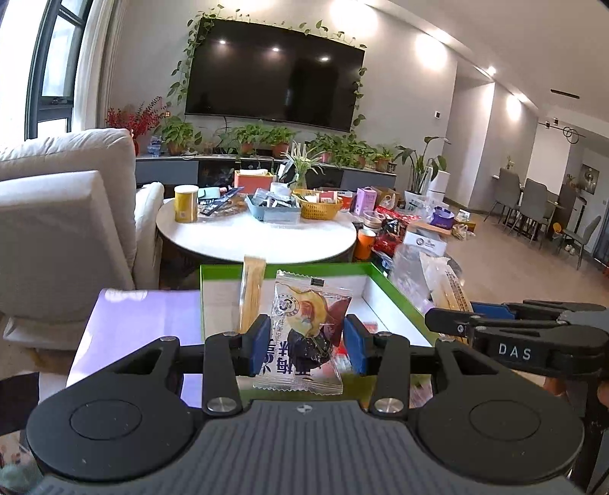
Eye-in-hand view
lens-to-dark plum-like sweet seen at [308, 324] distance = 137 mm
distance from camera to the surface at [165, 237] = 803 mm
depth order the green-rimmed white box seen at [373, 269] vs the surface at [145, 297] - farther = the green-rimmed white box seen at [373, 269]
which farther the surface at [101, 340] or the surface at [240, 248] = the surface at [240, 248]
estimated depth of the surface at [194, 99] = 2015 mm
